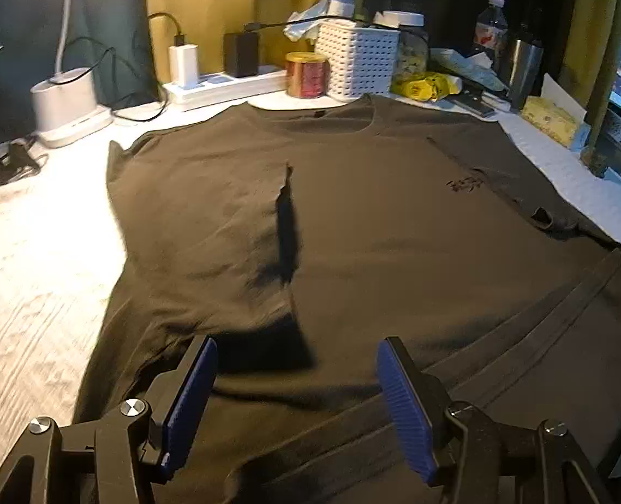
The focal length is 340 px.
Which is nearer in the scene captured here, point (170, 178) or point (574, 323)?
point (574, 323)

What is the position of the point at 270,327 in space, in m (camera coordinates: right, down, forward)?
(-0.020, 0.037, 0.163)

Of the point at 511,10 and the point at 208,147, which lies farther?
the point at 511,10

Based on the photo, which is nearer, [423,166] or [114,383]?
[114,383]

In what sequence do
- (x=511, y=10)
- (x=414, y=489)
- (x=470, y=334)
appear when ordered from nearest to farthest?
(x=414, y=489)
(x=470, y=334)
(x=511, y=10)

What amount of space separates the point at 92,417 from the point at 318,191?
232 mm

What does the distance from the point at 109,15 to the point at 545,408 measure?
595 mm

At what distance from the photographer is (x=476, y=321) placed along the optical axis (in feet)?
0.632

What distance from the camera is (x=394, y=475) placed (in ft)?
0.413

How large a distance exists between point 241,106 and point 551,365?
39.8cm

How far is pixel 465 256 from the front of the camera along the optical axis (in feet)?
0.785

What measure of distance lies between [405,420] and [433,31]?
106.0cm

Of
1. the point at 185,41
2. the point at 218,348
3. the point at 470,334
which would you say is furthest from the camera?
the point at 185,41

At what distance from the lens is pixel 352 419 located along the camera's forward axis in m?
0.144

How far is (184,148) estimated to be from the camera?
30.5 centimetres

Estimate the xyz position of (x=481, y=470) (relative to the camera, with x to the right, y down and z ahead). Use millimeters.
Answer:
(36, 46, 53)

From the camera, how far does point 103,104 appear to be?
0.388m

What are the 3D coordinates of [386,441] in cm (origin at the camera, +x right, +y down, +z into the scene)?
(3.6, 8.9, 13.7)

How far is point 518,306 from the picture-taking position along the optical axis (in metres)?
0.204

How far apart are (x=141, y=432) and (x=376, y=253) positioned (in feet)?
0.633

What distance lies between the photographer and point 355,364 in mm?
168

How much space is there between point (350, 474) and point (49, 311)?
198 mm

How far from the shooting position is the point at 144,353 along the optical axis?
145 millimetres
